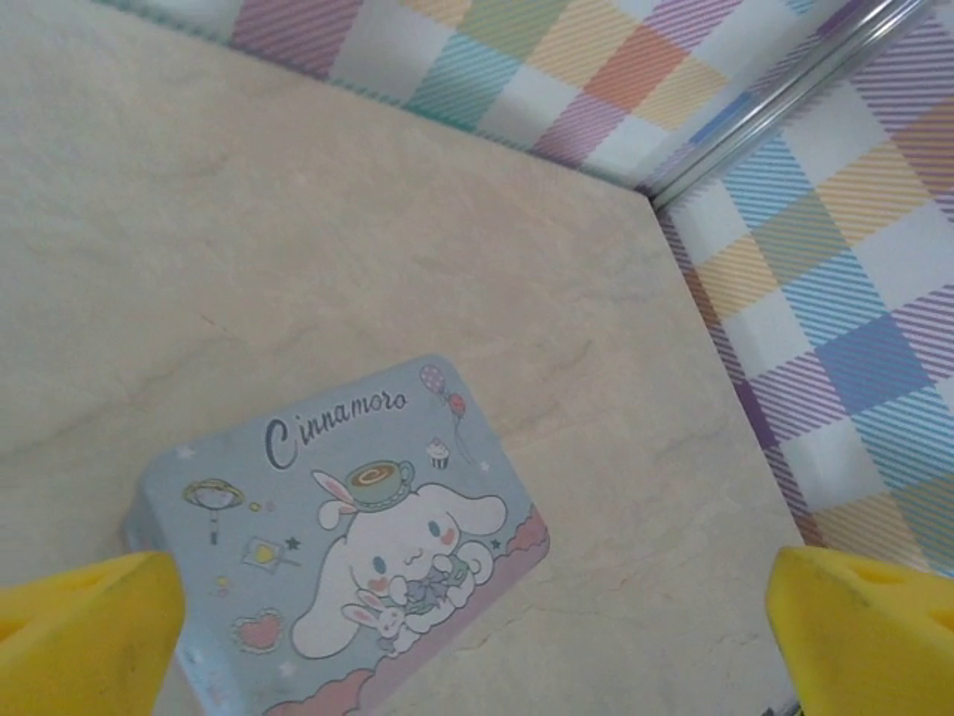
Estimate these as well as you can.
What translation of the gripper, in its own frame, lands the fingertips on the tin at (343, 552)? Left 54 millimetres, down 113 millimetres, forward 122 millimetres
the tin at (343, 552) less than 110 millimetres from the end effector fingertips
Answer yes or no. No
